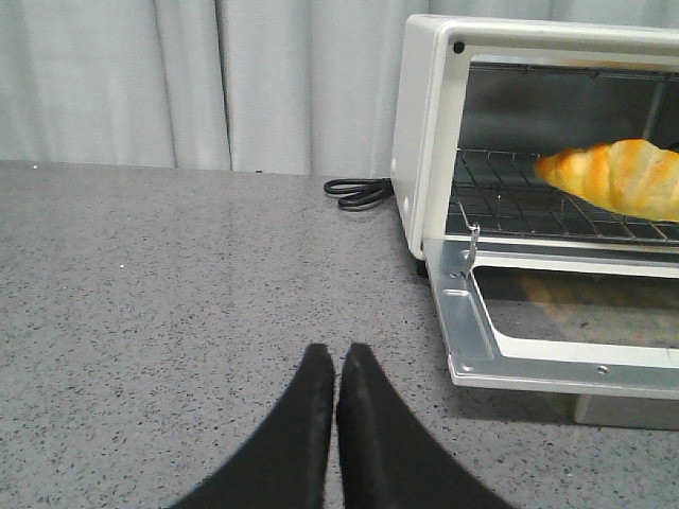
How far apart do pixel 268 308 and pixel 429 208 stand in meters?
0.15

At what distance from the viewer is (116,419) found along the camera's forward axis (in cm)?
29.0

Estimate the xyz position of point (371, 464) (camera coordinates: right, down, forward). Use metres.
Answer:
(0.004, 0.030, 0.069)

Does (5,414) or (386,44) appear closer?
(5,414)

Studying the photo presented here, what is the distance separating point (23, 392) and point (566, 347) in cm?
31.6

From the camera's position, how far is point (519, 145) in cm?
57.8

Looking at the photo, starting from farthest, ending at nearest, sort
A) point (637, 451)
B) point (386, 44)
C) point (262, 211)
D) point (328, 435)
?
point (386, 44), point (262, 211), point (637, 451), point (328, 435)

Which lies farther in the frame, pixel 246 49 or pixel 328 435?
pixel 246 49

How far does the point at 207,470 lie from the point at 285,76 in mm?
495

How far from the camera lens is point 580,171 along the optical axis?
1.328 feet

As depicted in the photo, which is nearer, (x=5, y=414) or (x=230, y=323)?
(x=5, y=414)

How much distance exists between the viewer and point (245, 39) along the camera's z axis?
2.059 feet

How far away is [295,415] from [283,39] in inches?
23.97

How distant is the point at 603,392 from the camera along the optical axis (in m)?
0.28

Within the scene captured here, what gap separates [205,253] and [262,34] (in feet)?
0.98

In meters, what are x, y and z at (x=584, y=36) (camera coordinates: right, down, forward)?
(0.161, -0.130, 0.349)

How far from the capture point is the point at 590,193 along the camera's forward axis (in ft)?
1.32

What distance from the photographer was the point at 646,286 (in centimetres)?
45.2

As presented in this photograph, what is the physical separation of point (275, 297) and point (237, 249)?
0.09 metres

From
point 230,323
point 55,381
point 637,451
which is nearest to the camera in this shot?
point 637,451

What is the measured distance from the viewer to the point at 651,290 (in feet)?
1.47

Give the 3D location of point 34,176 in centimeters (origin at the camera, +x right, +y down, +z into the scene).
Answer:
(-36.8, -6.8, 63.6)

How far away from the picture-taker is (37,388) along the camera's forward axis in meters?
0.31
